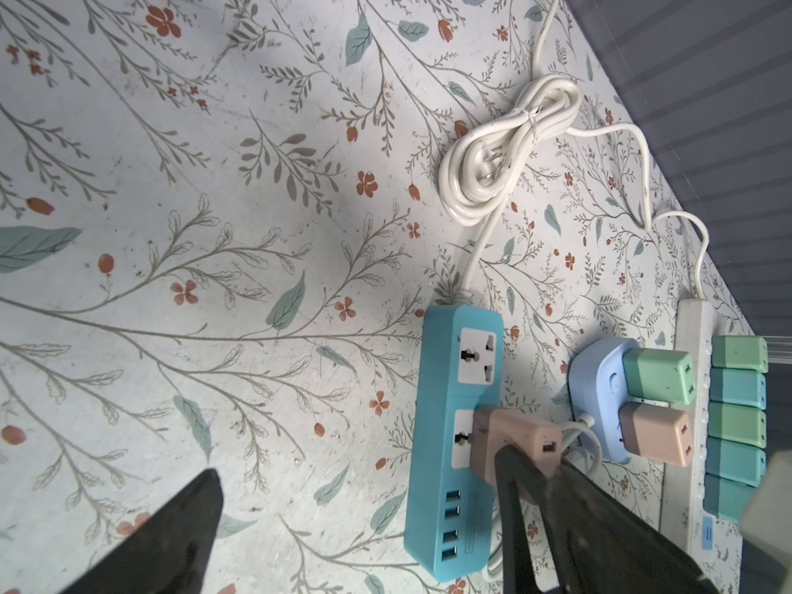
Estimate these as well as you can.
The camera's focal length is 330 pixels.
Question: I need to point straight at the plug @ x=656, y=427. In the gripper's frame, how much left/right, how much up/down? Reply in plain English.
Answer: Move the gripper 23.4 cm right and 13.2 cm down.

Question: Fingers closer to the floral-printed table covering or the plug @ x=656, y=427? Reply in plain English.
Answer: Go with the floral-printed table covering.

